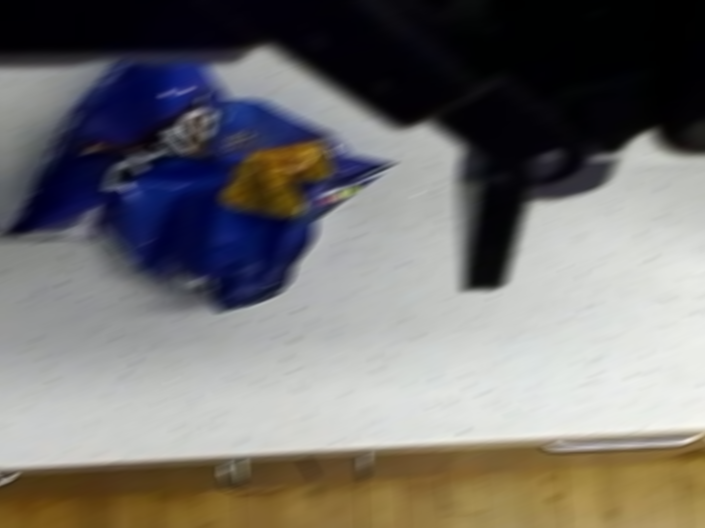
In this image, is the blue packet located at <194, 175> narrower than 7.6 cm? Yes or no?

no

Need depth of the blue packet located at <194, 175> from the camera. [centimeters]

43.3 cm

